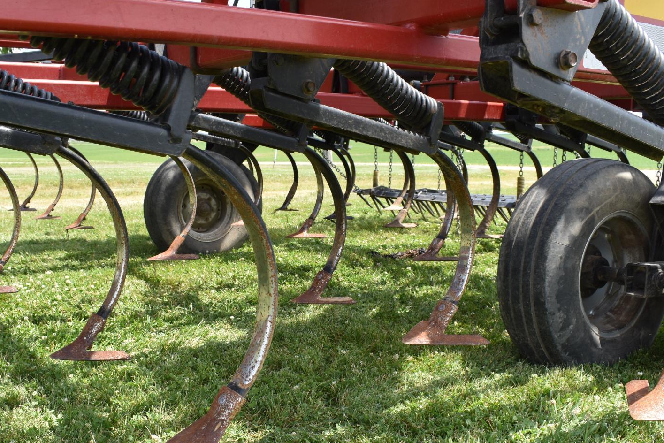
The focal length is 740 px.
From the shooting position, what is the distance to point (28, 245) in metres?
6.12

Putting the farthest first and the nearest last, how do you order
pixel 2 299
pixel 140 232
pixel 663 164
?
pixel 140 232
pixel 2 299
pixel 663 164

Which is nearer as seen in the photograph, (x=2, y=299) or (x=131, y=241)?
(x=2, y=299)

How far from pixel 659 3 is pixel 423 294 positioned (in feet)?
7.30

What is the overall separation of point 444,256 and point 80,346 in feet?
9.58

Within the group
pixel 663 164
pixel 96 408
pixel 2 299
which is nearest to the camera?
pixel 96 408

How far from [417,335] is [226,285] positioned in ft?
5.46

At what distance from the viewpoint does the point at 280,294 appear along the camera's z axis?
14.1 ft

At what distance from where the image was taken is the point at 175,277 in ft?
15.4

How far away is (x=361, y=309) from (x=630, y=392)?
1832mm

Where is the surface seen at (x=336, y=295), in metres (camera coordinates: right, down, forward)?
(0.03, 0.44, 4.33)

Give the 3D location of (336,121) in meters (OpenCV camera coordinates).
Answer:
(0.02, -0.39, 2.94)

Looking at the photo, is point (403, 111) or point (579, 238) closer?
point (579, 238)

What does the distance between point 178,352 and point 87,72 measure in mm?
1529

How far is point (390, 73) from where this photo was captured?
3.15 metres

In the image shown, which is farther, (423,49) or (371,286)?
(371,286)

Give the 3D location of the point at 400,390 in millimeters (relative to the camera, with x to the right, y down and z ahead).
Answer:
(254, 621, 2688)

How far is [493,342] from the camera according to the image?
3236 millimetres

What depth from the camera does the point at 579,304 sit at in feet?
9.08

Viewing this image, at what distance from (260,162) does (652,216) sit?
22565 mm

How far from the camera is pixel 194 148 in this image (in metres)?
2.27

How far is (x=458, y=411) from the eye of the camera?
2.45m

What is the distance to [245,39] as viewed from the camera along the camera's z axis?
1.78m
